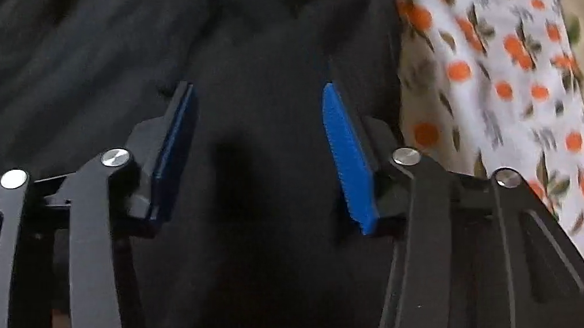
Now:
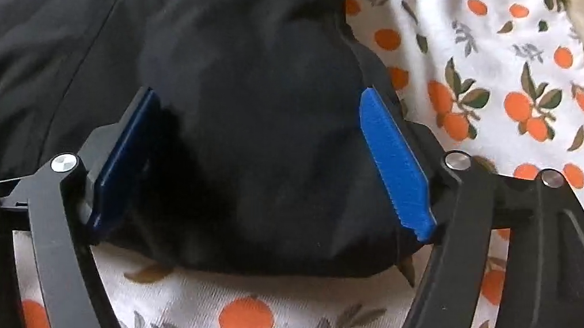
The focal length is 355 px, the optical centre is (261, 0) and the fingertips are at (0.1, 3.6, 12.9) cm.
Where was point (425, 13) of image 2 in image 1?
[459, 103]
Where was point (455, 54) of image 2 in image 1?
[483, 147]
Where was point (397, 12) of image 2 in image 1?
[434, 104]
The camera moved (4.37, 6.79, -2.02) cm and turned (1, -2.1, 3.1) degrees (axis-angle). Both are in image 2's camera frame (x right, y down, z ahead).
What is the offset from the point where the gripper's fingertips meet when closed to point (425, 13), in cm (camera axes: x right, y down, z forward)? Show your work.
In image 1: (459, 103)
Lens distortion: too large to triangulate
Estimated depth ≈ 25.8 cm
Right of the camera ≈ 12.9 cm
Down from the camera ≈ 1.0 cm
Offset = (right, down, depth) - fingertips = (12.9, 1.0, 25.8) - (0.1, 3.6, 12.9) = (12.8, -2.6, 12.9) cm
Between the fingers? no
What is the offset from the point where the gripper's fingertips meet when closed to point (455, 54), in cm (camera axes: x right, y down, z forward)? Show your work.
In image 1: (483, 147)
Lens distortion: too large to triangulate
Estimated depth ≈ 22.9 cm
Right of the camera ≈ 14.1 cm
Down from the camera ≈ 3.9 cm
Offset = (right, down, depth) - fingertips = (14.1, 3.9, 22.9) - (0.1, 3.6, 12.9) = (14.0, 0.3, 10.0) cm
Between the fingers? no
